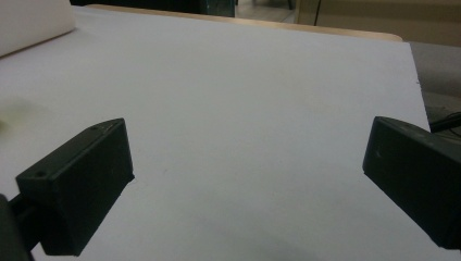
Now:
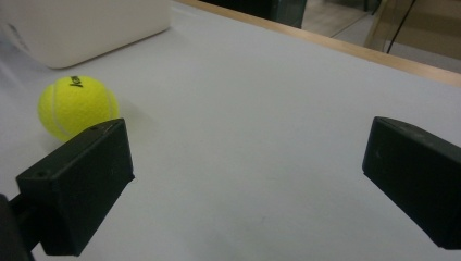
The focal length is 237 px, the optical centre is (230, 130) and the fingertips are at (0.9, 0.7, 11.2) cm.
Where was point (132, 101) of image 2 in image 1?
[28, 98]
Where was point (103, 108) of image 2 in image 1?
out of view
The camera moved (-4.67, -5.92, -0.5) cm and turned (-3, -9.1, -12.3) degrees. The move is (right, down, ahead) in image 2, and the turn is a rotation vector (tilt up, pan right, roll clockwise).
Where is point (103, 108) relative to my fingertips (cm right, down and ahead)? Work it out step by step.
In image 1: out of view, so can't triangulate
Depth ≈ 21.8 cm
Right of the camera = (x - centre x) * depth / focal length = (103 - 230) * 21.8 / 237 = -11.7 cm
Down from the camera = (y - centre y) * depth / focal length = (108 - 130) * 21.8 / 237 = -2.0 cm
From the fingertips = (right, down, depth) - fingertips = (-11.7, -2.0, 21.8) - (0.9, 0.7, 11.2) = (-12.6, -2.7, 10.6) cm
Between the fingers? no
